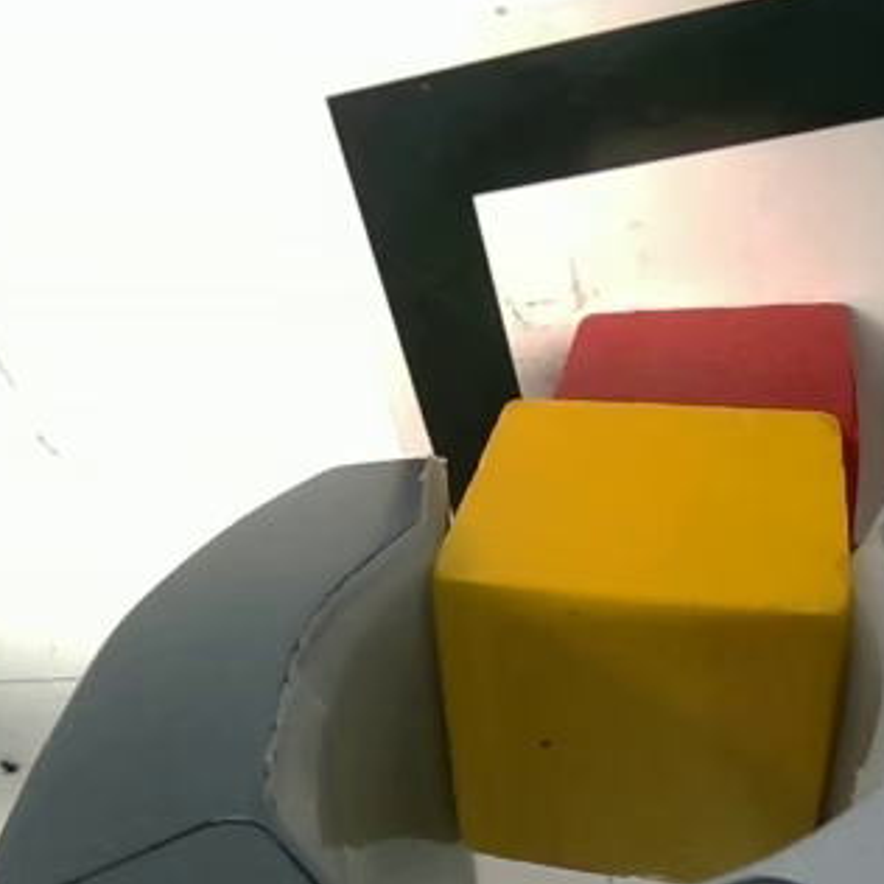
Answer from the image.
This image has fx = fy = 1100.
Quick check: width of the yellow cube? 38 millimetres
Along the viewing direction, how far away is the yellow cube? 101 millimetres
